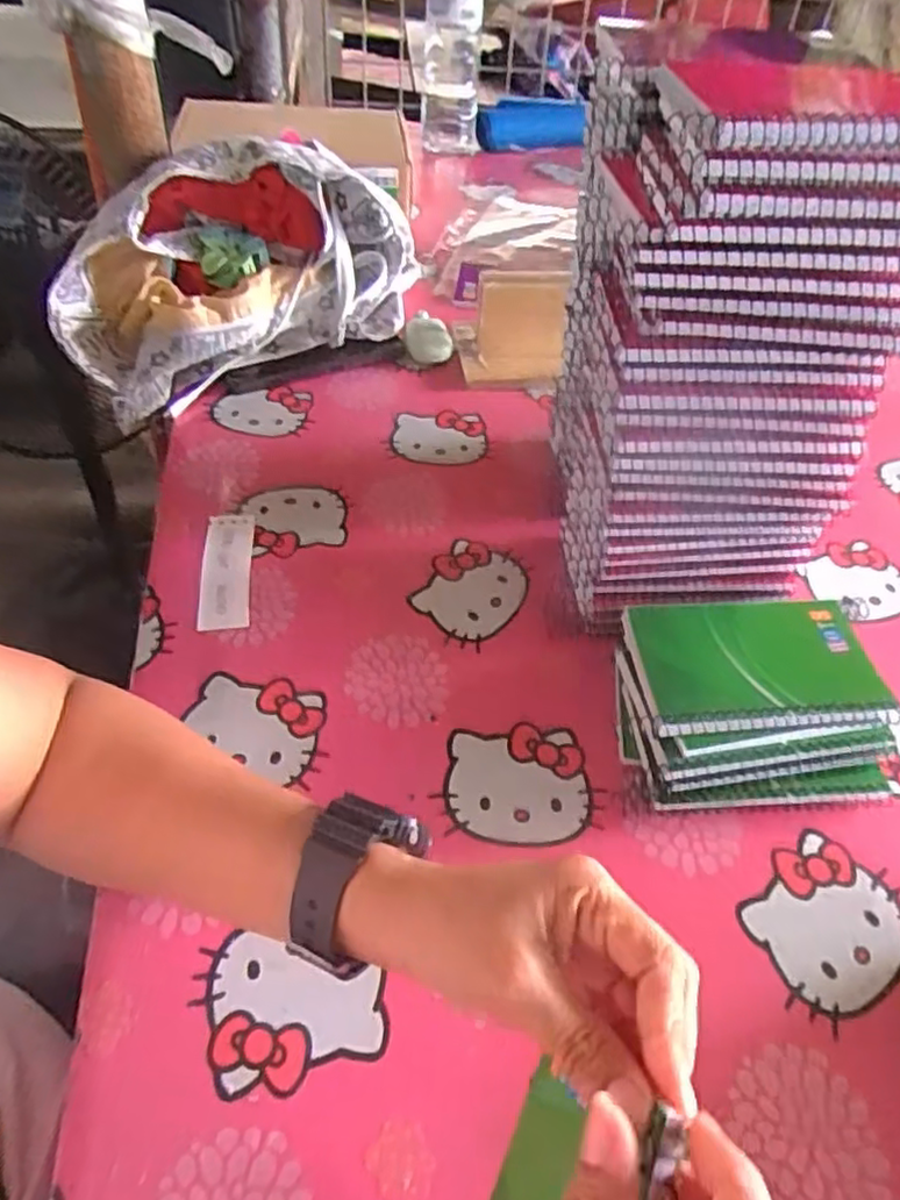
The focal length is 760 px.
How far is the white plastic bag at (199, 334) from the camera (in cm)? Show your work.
Edges: (49, 329), (398, 205)
Real size ≈ 32.3 cm
Size in the image = √((398 − 49)² + (329 − 205)²) = 370 px
Depth = focal length × real size / size in the image = 760 × 32.3 / 370 = 66.3 cm
